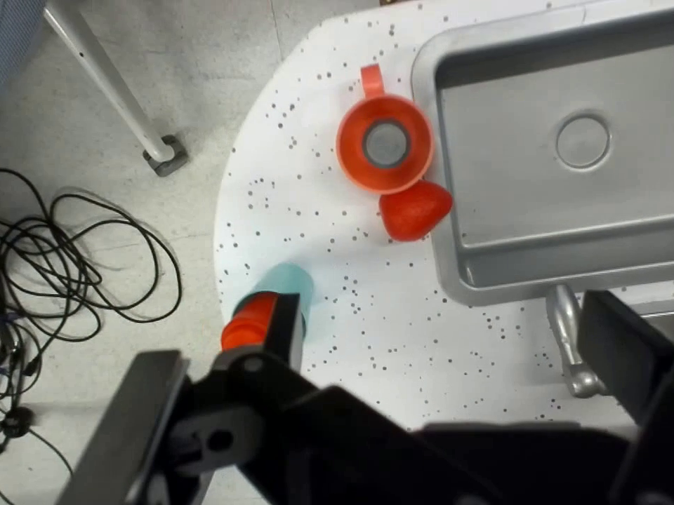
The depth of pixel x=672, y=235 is 374 mm.
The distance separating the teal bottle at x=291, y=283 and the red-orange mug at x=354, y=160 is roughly 104 mm.
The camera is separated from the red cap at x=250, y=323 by 301 mm.
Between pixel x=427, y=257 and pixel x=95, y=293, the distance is 904 mm.
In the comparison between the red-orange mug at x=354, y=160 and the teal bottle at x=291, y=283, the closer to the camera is the red-orange mug.
